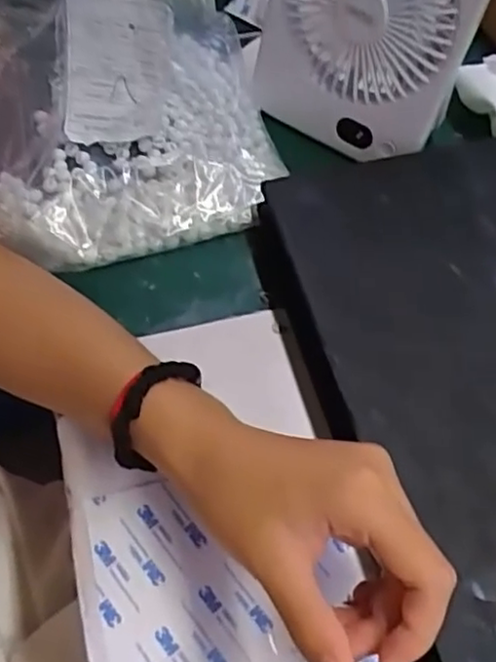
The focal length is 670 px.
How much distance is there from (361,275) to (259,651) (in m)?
0.210

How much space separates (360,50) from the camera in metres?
0.427

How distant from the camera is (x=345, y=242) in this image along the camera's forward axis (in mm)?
409

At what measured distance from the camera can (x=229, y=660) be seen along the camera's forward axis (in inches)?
12.56

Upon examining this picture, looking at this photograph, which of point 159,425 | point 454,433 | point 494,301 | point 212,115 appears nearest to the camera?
point 159,425

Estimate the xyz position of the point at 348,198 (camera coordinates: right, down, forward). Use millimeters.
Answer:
(64, -84, 424)

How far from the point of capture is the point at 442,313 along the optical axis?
383 millimetres

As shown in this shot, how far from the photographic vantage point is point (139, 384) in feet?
1.018

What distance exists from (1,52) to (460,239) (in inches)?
13.33

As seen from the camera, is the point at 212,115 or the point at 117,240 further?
the point at 212,115

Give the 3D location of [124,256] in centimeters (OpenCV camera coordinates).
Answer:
(-7.9, -4.7, 42.4)

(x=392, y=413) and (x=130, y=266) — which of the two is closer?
(x=392, y=413)

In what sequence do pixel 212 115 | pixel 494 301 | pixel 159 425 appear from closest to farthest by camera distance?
pixel 159 425, pixel 494 301, pixel 212 115

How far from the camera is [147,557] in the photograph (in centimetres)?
33.8

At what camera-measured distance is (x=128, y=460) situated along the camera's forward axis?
1.086ft

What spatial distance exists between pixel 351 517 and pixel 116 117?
32.9cm

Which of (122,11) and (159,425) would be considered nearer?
(159,425)

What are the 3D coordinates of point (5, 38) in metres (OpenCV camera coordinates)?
(-0.175, -0.211, 0.471)

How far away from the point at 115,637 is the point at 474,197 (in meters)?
0.319

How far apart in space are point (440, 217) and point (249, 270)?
123 mm

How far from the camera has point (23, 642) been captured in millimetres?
483

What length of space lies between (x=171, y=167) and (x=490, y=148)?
212 mm

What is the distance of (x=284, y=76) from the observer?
0.474m
